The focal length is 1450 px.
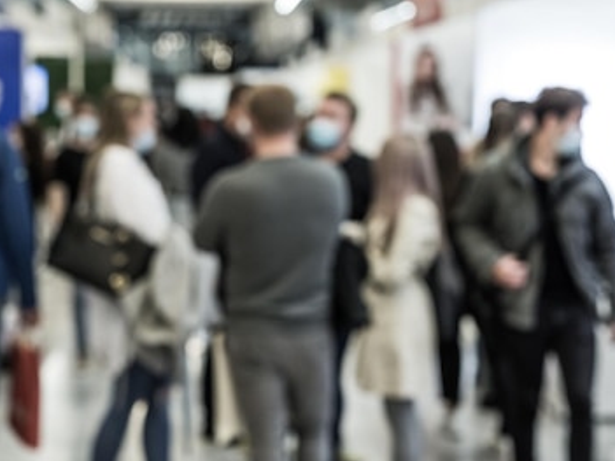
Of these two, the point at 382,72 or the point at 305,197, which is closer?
the point at 305,197

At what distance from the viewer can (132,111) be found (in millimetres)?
4986

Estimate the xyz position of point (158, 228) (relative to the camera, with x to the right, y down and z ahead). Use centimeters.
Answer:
(-50, -1, 485)

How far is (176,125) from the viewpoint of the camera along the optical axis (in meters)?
8.44

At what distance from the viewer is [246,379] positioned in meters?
4.28

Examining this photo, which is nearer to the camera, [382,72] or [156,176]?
[156,176]

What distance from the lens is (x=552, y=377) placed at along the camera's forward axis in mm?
7283

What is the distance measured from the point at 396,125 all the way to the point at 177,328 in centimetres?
598

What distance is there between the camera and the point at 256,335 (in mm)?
4228

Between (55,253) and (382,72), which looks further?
(382,72)

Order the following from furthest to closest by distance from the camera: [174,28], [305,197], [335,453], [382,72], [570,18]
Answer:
[174,28]
[382,72]
[570,18]
[335,453]
[305,197]

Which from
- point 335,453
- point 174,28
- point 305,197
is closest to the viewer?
point 305,197

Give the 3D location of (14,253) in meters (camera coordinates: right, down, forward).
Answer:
(-0.93, 0.07, 4.59)

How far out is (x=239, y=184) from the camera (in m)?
4.17

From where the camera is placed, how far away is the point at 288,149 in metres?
4.29

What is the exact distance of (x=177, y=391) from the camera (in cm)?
715

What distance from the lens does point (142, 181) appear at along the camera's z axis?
15.9ft

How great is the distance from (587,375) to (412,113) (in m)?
4.51

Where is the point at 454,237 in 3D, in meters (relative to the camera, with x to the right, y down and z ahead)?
(0.53, 0.03, 5.28)

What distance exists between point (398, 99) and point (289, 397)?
629 cm

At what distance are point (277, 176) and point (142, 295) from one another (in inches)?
32.5

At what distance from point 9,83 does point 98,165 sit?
3203mm

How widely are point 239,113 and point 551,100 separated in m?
1.60
